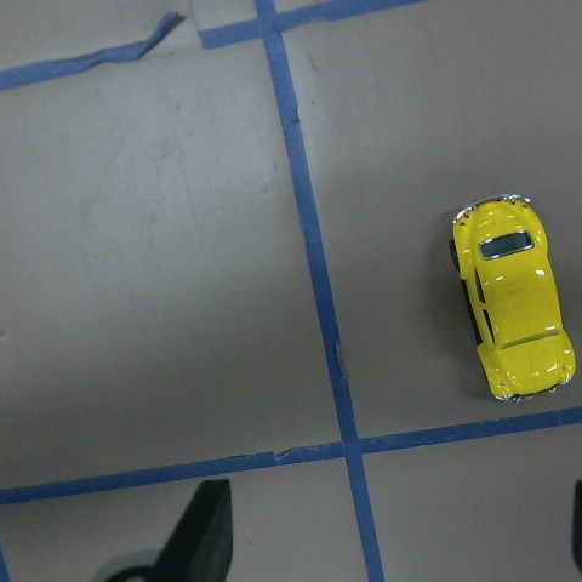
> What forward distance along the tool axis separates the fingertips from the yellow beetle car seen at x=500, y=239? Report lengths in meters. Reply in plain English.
Measured along the approach axis, the fingertips are short of the yellow beetle car seen at x=500, y=239 by 0.128 meters.
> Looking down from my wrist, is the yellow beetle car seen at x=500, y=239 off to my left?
no
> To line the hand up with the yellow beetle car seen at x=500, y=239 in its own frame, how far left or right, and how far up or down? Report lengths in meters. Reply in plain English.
The in-plane displacement from the gripper axis to the yellow beetle car seen at x=500, y=239 amounts to 0.059 meters to the right and 0.070 meters up.
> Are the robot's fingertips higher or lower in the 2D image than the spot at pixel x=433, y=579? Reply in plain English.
In the 2D image, the robot's fingertips appear higher than the spot at pixel x=433, y=579.
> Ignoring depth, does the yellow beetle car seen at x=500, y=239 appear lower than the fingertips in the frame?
No.
